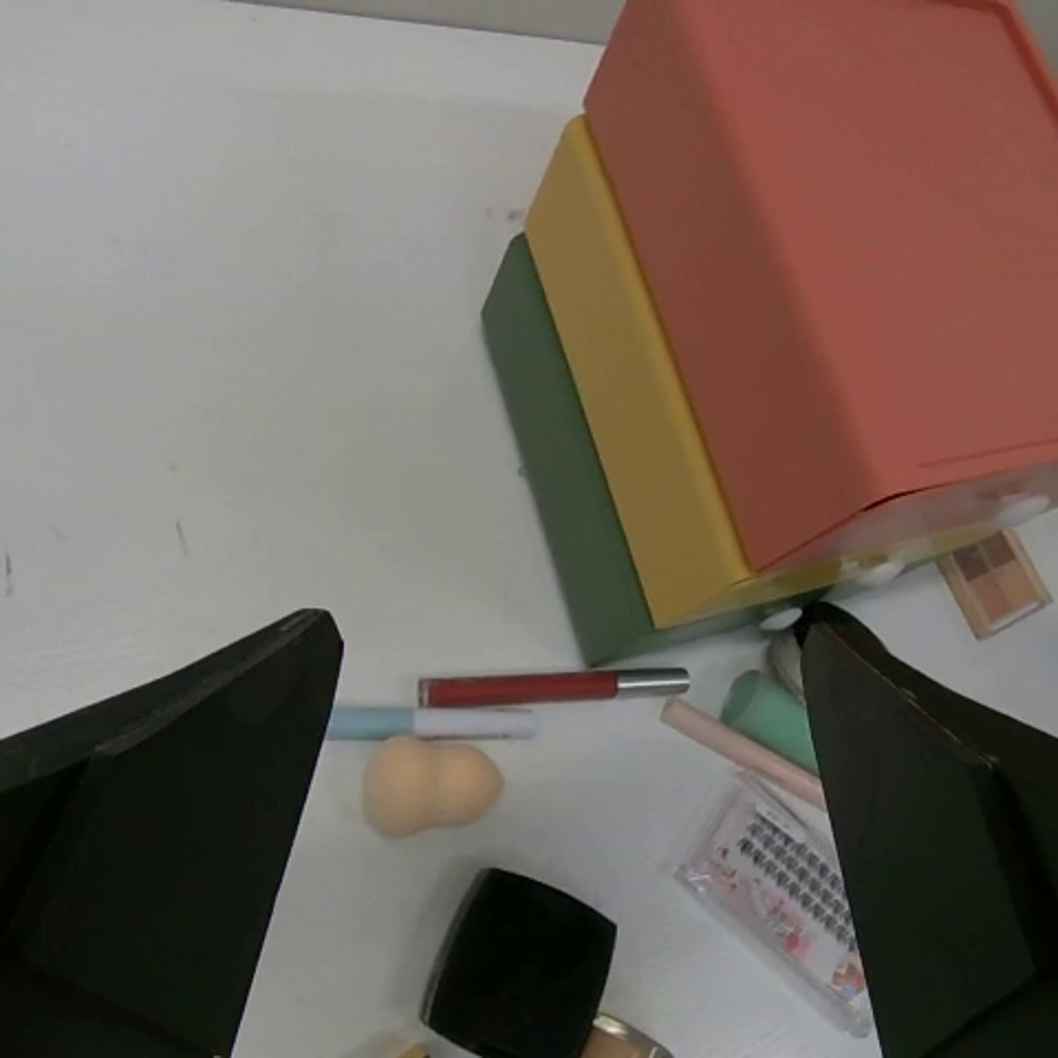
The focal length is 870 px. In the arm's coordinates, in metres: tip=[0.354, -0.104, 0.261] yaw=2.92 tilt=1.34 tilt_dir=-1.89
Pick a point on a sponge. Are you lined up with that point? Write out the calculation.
Sponge: pixel (426, 783)
Where the gripper would land if it went straight down: (364, 802)
Gap right in the image ≈ 0.021 m
Gap up in the image ≈ 0.007 m
Image right, in the arm's axes = (cos(yaw), sin(yaw)) = (cos(2.92), sin(2.92)) = (-0.976, 0.220)
Image up, in the arm's axes = (-sin(yaw), cos(yaw)) = (-0.220, -0.976)
Move = gap right · image right + gap up · image up = 0.021 · (-0.976, 0.220) + 0.007 · (-0.220, -0.976) = (-0.022, -0.002) m
Goal = tip + move = (0.354, -0.104) + (-0.022, -0.002) = (0.332, -0.106) m
Length of the move = √((-0.022)² + (-0.002)²) = 0.022 m
Lined up (within 0.02 m)? 0.022 ≥ 0.02, so no
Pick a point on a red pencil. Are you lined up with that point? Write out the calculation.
Red pencil: pixel (552, 688)
Where the gripper would land if it went straight down: (364, 802)
Gap right in the image ≈ 0.079 m
Gap up in the image ≈ 0.058 m
Image right, in the arm's axes = (cos(yaw), sin(yaw)) = (cos(2.92), sin(2.92)) = (-0.976, 0.220)
Image up, in the arm's axes = (-sin(yaw), cos(yaw)) = (-0.220, -0.976)
Move = gap right · image right + gap up · image up = 0.079 · (-0.976, 0.220) + 0.058 · (-0.220, -0.976) = (-0.090, -0.039) m
Goal = tip + move = (0.354, -0.104) + (-0.090, -0.039) = (0.264, -0.143) m
Length of the move = √((-0.090)² + (-0.039)²) = 0.098 m
Lined up (within 0.02 m)? 0.098 ≥ 0.02, so no
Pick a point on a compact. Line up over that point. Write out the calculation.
Compact: pixel (521, 964)
Where the gripper would land if it went straight down: (364, 802)
Gap right in the image ≈ 0.068 m
Gap up in the image ≈ -0.057 m
Image right, in the arm's axes = (cos(yaw), sin(yaw)) = (cos(2.92), sin(2.92)) = (-0.976, 0.220)
Image up, in the arm's axes = (-sin(yaw), cos(yaw)) = (-0.220, -0.976)
Move = gap right · image right + gap up · image up = 0.068 · (-0.976, 0.220) + (-0.057) · (-0.220, -0.976) = (-0.054, 0.071) m
Goal = tip + move = (0.354, -0.104) + (-0.054, 0.071) = (0.300, -0.033) m
Length of the move = √((-0.054)² + 0.071²) = 0.089 m
Lined up before the move (within 0.02 m)? 0.089 ≥ 0.02, so no
